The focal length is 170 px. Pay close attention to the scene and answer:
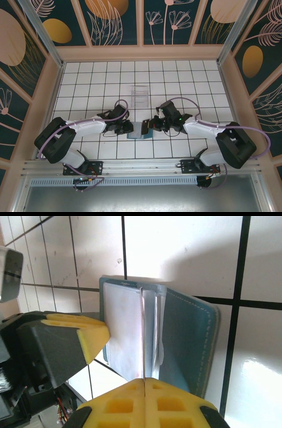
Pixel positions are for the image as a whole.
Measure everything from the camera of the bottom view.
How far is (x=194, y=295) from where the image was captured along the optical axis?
12.2 centimetres

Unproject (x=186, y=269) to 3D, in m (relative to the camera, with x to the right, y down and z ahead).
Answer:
(0.032, -0.038, 0.122)

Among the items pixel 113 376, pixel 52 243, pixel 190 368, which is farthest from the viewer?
pixel 52 243

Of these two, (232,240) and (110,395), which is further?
(232,240)

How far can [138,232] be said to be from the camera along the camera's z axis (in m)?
0.144

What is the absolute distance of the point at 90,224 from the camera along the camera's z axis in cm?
18.7

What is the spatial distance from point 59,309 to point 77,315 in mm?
124

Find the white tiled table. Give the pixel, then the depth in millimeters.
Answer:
(185, 251), 119 millimeters

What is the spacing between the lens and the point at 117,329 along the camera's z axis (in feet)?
0.569

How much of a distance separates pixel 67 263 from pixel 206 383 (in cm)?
23.1

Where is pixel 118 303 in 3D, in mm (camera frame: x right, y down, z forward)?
(-21, -18, 162)

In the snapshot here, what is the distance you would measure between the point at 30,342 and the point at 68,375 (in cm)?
4.3

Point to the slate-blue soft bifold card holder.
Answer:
[187, 335]

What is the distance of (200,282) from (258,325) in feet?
0.143

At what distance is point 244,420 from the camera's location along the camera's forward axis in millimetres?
116

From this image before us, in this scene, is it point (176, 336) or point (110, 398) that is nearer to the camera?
point (110, 398)

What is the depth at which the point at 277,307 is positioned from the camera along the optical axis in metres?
0.091

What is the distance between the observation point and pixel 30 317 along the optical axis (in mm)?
170

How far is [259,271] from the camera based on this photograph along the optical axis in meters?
0.092
